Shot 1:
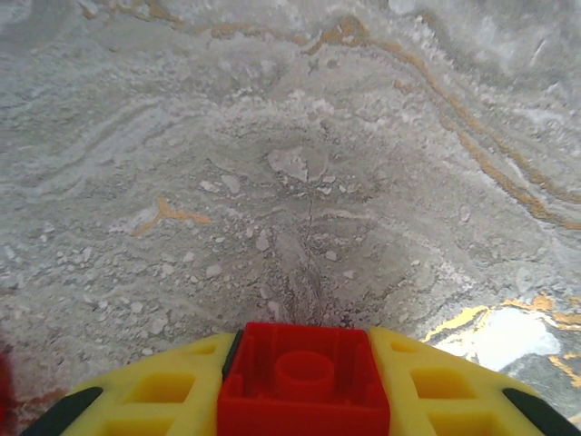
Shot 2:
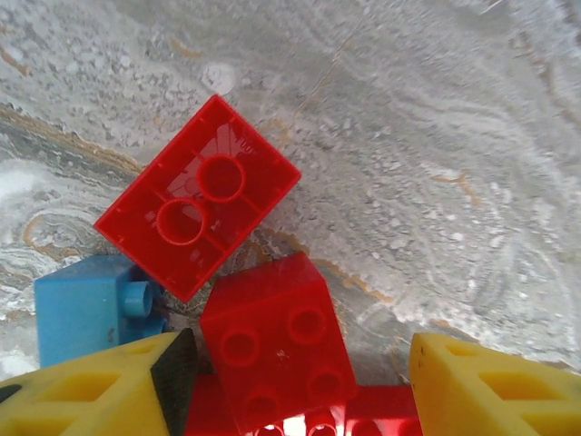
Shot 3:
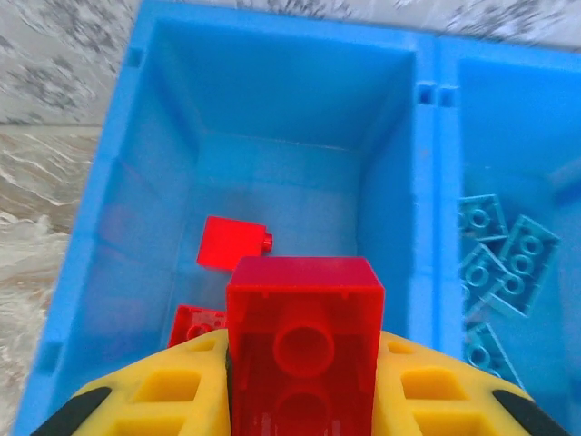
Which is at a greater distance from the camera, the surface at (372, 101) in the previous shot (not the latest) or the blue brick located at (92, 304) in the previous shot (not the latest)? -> The surface at (372, 101) in the previous shot (not the latest).
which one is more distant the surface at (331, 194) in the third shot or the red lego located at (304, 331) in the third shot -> The surface at (331, 194) in the third shot.
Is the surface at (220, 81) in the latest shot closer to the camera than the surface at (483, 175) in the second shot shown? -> No.
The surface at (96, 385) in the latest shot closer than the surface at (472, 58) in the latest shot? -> Yes.
